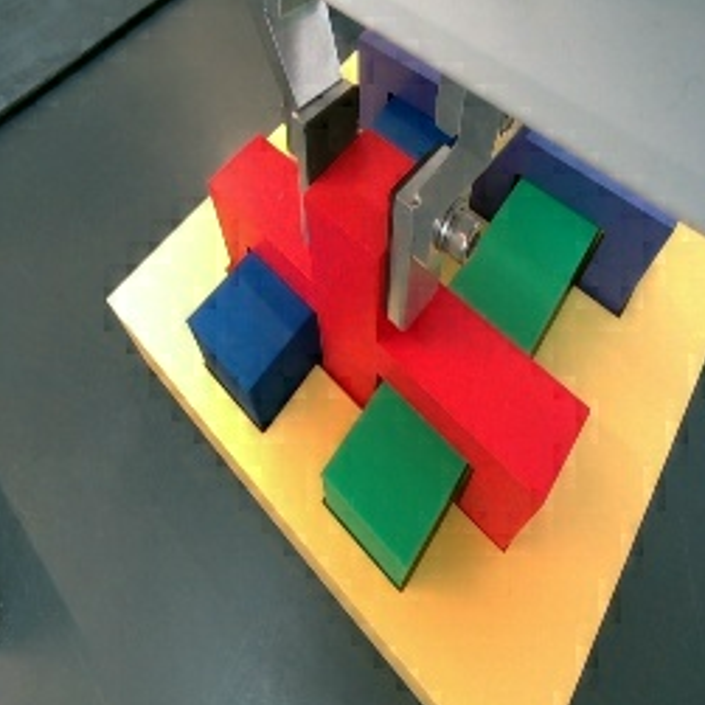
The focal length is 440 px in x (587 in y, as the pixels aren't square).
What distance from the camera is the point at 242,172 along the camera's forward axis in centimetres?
19.1

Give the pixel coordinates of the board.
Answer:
(192, 346)

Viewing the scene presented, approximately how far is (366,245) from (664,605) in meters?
0.198

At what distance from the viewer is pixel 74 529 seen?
0.732 ft

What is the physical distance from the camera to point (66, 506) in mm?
228

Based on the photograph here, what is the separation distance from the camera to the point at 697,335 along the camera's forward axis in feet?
0.651

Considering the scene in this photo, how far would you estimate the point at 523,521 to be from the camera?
0.470 ft

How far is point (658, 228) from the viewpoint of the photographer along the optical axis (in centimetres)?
17.2

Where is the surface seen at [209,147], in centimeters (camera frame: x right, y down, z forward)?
(-10.8, -11.6, 32.8)

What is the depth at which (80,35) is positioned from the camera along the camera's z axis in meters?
0.364

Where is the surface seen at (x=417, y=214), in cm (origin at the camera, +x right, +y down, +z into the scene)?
(1.7, -2.7, 11.3)

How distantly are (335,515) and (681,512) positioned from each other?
0.182m

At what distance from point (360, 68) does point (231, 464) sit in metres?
0.167

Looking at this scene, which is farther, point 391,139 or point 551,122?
point 391,139

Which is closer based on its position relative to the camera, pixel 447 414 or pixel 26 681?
pixel 447 414

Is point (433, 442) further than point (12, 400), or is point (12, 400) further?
point (12, 400)

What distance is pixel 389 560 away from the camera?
0.147 metres

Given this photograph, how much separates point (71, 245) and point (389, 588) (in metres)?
0.274
